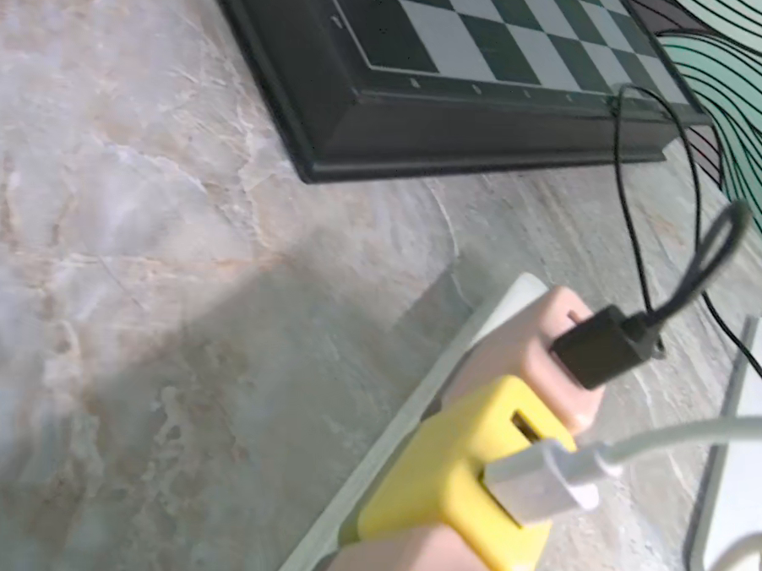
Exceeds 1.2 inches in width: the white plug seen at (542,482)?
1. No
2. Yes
1. No
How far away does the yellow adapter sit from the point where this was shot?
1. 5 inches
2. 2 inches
1. 5 inches
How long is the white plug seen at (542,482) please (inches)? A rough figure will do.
1 inch.
